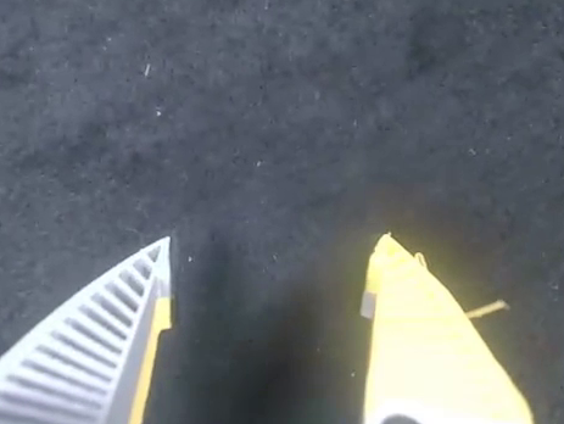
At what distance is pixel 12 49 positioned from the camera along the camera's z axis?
0.129 metres

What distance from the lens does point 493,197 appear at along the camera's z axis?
163 millimetres

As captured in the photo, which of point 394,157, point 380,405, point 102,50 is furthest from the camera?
point 394,157

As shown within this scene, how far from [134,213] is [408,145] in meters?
0.076

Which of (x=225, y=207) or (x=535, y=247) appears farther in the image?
(x=535, y=247)

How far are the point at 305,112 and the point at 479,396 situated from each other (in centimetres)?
8.4

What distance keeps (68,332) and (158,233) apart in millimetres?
51

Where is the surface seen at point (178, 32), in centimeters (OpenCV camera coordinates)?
(-2.6, -4.6, 13.7)

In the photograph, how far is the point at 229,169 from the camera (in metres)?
0.145

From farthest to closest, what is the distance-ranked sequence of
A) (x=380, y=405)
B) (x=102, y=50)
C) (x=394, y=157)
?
(x=394, y=157)
(x=102, y=50)
(x=380, y=405)

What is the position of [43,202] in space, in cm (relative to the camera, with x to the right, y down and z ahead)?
(-6.0, -0.2, 13.5)

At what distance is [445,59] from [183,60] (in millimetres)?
72

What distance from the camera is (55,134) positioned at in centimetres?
13.4

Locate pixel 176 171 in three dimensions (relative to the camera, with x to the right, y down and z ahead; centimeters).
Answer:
(-2.7, -1.1, 14.2)

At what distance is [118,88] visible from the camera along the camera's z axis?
0.136 m

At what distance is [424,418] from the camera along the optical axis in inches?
3.15

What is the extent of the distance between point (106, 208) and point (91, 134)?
1.9 centimetres

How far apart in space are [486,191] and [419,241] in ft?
0.079

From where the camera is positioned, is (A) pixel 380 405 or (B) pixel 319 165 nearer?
(A) pixel 380 405

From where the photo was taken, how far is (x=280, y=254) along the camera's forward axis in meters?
0.151

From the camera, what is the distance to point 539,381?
6.85 inches

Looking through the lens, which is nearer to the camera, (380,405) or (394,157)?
(380,405)

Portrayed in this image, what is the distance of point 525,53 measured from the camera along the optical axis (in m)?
0.159
